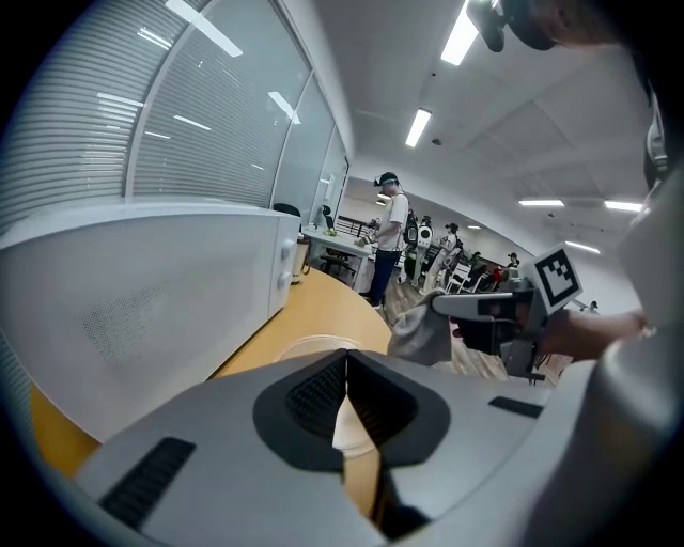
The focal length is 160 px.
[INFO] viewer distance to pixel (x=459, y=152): 271.7 centimeters.
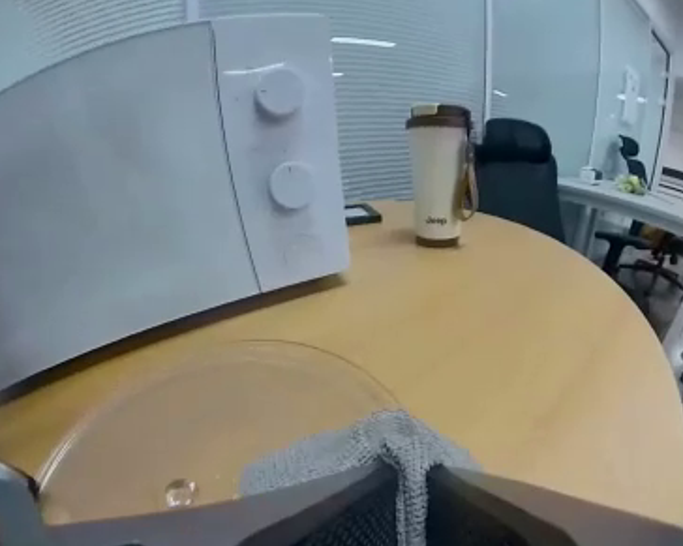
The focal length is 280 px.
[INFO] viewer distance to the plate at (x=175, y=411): 17.6 centimeters.
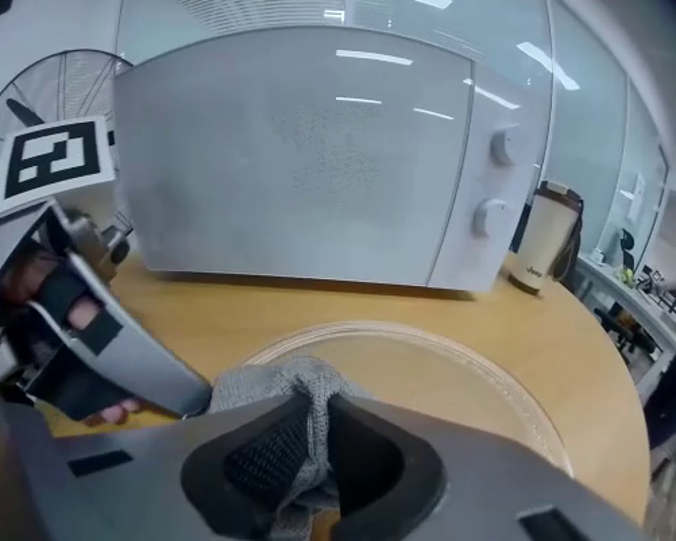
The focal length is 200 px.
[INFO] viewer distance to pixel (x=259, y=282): 24.0 centimeters.
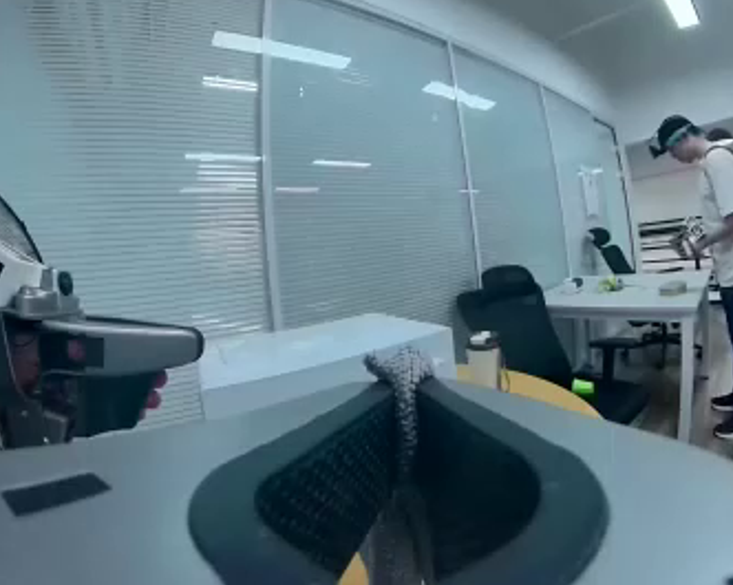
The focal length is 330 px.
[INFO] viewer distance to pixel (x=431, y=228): 157.2 centimeters.
